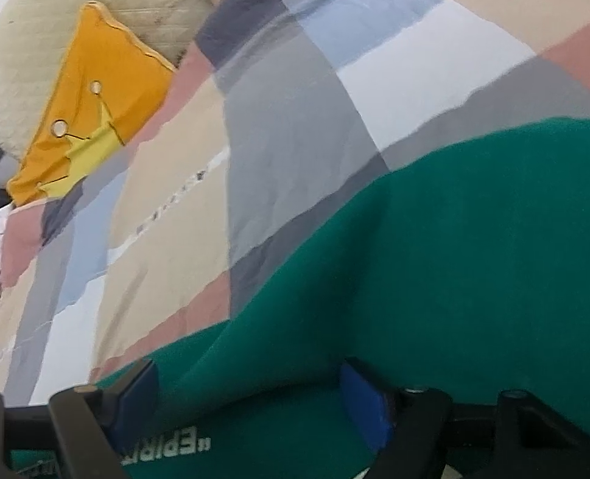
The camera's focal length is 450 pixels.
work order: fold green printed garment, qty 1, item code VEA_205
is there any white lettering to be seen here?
yes, there is
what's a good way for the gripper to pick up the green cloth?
pinch a loose fold and lift gently
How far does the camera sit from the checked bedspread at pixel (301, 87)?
514 millimeters
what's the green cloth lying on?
the green cloth is lying on a checked bedspread.
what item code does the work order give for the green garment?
VEA_205
